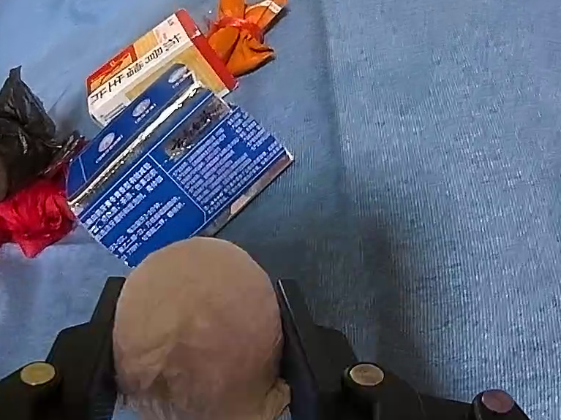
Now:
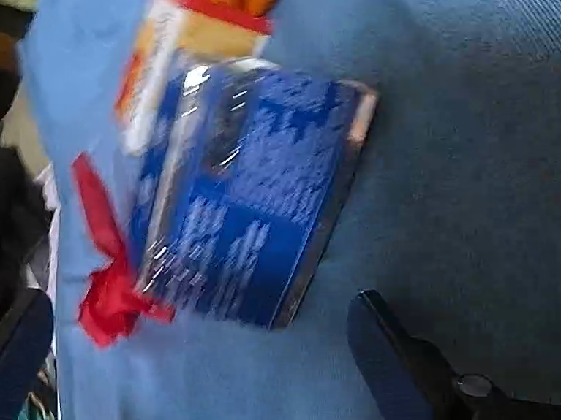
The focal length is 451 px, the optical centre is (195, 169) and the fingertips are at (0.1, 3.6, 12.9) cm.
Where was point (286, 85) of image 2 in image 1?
[242, 123]
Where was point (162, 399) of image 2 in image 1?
[6, 316]
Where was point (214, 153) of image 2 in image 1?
[175, 140]
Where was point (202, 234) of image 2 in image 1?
[137, 189]
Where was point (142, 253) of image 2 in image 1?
[83, 183]
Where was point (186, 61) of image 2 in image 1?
[188, 75]
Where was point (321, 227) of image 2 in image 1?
[214, 222]
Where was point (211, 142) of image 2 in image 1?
[178, 133]
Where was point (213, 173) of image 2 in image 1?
[167, 152]
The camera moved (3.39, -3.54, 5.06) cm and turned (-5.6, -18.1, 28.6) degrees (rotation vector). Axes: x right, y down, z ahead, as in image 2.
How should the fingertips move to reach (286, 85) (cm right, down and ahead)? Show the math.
In image 1: (242, 123)
Lens distortion: small
Corrected for the turn = (242, 123) rotated by (5.6, 18.1, -28.6) degrees = (349, 18)
Parallax in y = 18 - 85 = -67 px
Pixels from centre = 18 - 169 = -151 px
Depth = (focal length * move down - pixels from centre * move ahead) / parallax = (451 * (-3.54) - (-151) * 5.06) / (-67) = (-1596.54 - (-764.06)) / (-67) = -832.48 / (-67) = 12.4 cm
Right of the camera = (x - centre x) * depth / focal length = (286 - 195) * 12.4 / 451 = 2.5 cm
Down from the camera = (y - centre y) * depth / focal length = (85 - 169) * 12.4 / 451 = -2.3 cm
Offset = (right, down, depth) - fingertips = (2.5, -2.3, 12.4) - (0.1, 3.6, 12.9) = (2.4, -5.9, -0.5) cm
Would the fingertips close on that exact spot? no
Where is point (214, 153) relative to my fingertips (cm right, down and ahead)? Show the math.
In image 1: (175, 140)
Lens distortion: small
Corrected for the turn = (175, 140) rotated by (5.6, 18.1, -28.6) degrees = (292, 73)
Parallax in y = 73 - 153 = -80 px
Pixels from centre = 73 - 169 = -96 px
Depth = (focal length * move down - pixels from centre * move ahead) / parallax = (451 * (-3.54) - (-96) * 5.06) / (-80) = (-1596.54 - (-485.76)) / (-80) = -1110.78 / (-80) = 13.9 cm
Right of the camera = (x - centre x) * depth / focal length = (214 - 195) * 13.9 / 451 = 0.6 cm
Down from the camera = (y - centre y) * depth / focal length = (153 - 169) * 13.9 / 451 = -0.5 cm
Offset = (right, down, depth) - fingertips = (0.6, -0.5, 13.9) - (0.1, 3.6, 12.9) = (0.5, -4.1, 1.0) cm
Would the fingertips close on that exact spot? no
